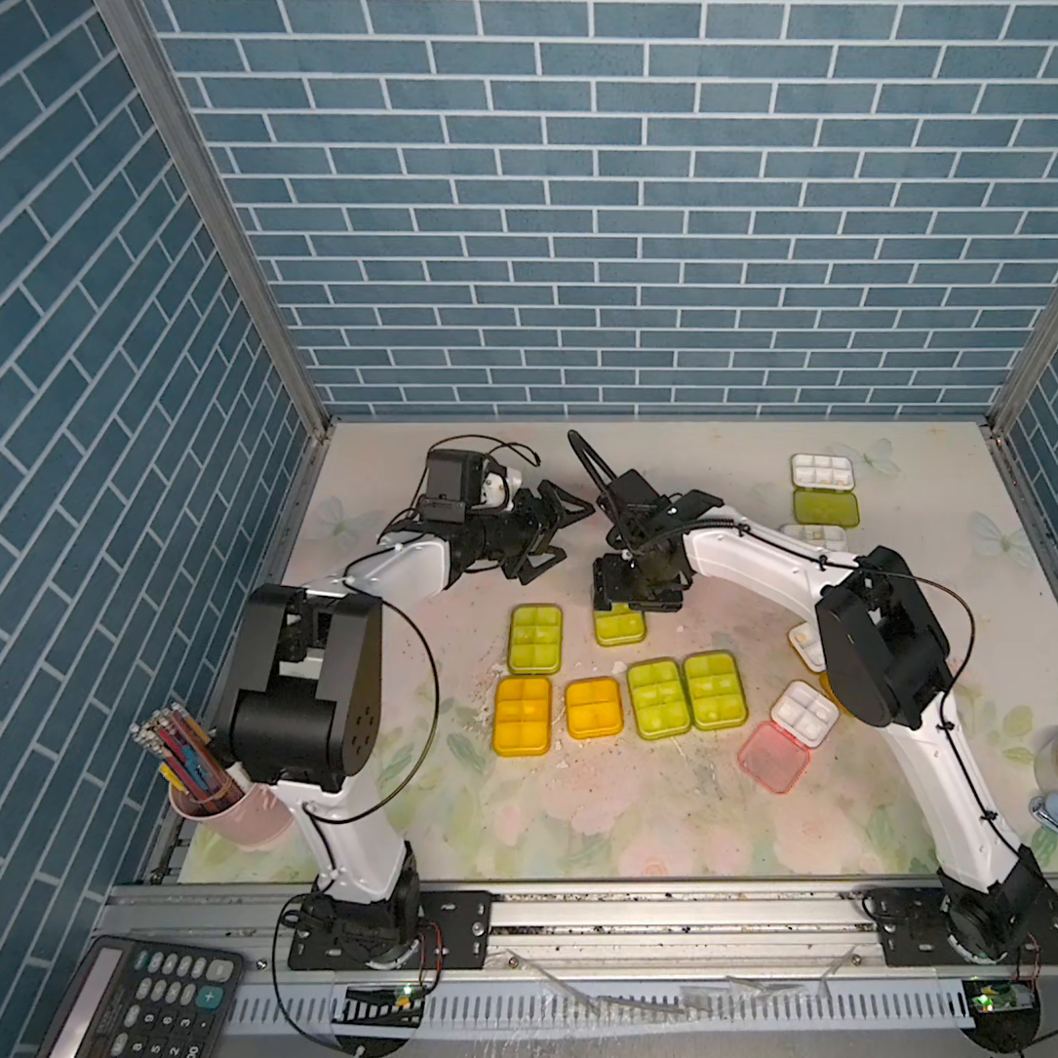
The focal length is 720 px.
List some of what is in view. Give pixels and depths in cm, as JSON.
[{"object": "orange pillbox", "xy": [521, 724], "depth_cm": 88.0}, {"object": "green pillbox", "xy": [660, 702], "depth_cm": 89.9}, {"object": "pink pillbox", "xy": [776, 755], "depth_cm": 87.6}, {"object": "green pillbox", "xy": [717, 691], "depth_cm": 91.3}, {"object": "green pillbox sideways", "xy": [534, 631], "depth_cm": 96.8}, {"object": "small orange pillbox front", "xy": [594, 706], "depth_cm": 90.0}]
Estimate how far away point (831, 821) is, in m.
0.833
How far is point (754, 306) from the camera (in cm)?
109.7
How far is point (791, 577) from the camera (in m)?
0.631
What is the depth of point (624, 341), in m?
1.145
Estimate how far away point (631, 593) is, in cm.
89.3
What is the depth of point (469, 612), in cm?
99.9
